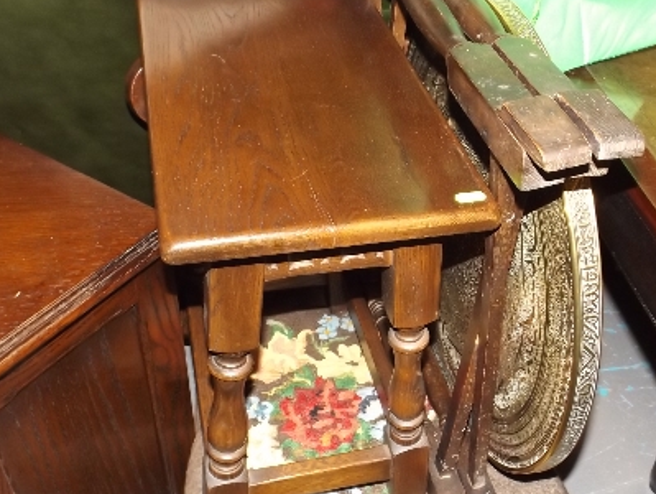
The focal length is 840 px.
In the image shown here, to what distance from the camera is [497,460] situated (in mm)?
1111

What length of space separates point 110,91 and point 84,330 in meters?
0.60

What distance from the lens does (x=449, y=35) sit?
0.91 meters

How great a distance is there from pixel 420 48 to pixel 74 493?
2.58 ft

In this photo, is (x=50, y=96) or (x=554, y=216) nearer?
(x=554, y=216)

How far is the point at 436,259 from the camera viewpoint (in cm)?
88

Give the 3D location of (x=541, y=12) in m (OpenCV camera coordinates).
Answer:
(0.28, -0.30, 1.09)

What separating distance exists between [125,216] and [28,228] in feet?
0.39

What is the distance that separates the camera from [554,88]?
0.78 metres

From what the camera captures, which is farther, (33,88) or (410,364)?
(33,88)

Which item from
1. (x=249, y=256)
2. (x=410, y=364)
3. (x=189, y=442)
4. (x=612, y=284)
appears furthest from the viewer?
(x=612, y=284)

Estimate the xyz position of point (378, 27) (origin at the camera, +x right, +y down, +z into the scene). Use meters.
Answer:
(0.07, -0.29, 1.12)

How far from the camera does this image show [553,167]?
2.31ft

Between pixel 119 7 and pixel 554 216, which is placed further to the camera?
pixel 119 7

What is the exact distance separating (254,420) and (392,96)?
0.56 metres

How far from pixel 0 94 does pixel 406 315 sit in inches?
36.4

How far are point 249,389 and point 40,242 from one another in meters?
0.42

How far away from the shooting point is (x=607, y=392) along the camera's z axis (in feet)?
5.93

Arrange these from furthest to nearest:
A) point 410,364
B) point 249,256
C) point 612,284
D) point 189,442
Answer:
point 612,284, point 189,442, point 410,364, point 249,256

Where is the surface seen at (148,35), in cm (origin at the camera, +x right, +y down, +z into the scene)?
(-22, -26, 107)

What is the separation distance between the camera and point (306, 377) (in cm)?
137

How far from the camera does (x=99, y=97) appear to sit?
150 centimetres

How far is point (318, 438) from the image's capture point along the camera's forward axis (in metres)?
1.25
